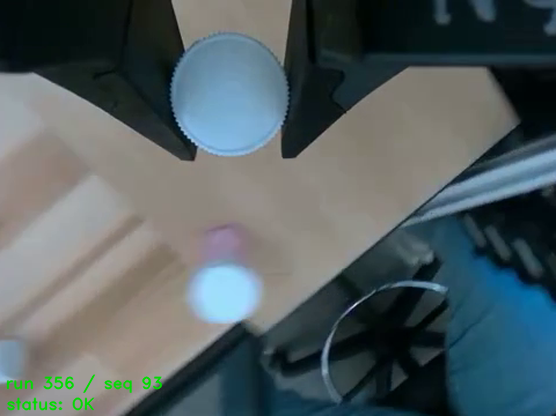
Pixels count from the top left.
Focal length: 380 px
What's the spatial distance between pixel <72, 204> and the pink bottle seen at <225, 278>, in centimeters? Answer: Approx. 14.3 centimetres
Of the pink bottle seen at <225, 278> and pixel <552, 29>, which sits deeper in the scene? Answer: The pink bottle seen at <225, 278>
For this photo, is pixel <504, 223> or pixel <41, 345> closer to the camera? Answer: Pixel <41, 345>
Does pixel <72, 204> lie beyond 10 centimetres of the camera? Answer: Yes
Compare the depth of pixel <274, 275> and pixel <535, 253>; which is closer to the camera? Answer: Pixel <274, 275>
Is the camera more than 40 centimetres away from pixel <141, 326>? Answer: No
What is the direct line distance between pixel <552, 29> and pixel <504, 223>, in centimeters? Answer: Approx. 36.6 centimetres
